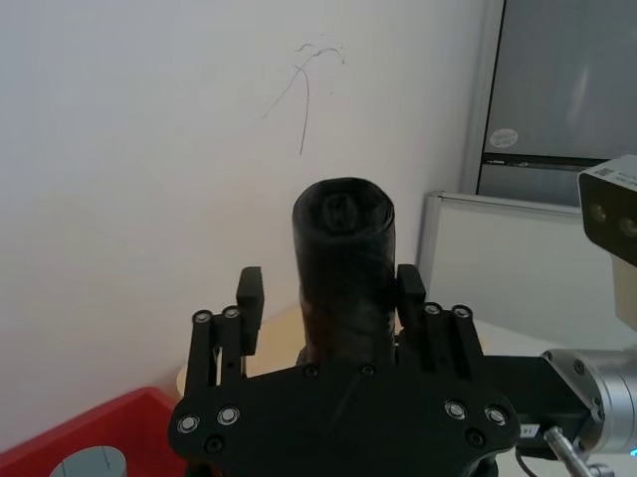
How far away from the viewer does pixel (x=603, y=135) sit (cm)?
Answer:
~96.8 cm
From where this photo was taken, how far away is the garbage bag at (x=343, y=229) (cm)?
Answer:
~15.3 cm
distance camera pixel (x=425, y=201)
Give it in cm.
Answer:
~92.3 cm
If you stretched a string from pixel (x=339, y=413) straight to the garbage bag at (x=343, y=229), how long would it be (cm)?
Answer:
~7.0 cm
Check: pixel (x=577, y=252) nearer than 110 cm to camera? Write 1 for yes and 0 for no.
Answer:
1
What is the distance between the camera and pixel (x=563, y=251) (cm)?
Answer:
~80.1 cm
Any idea how far pixel (x=563, y=251) is from pixel (x=298, y=325) (cm)?
Answer:
~57.6 cm
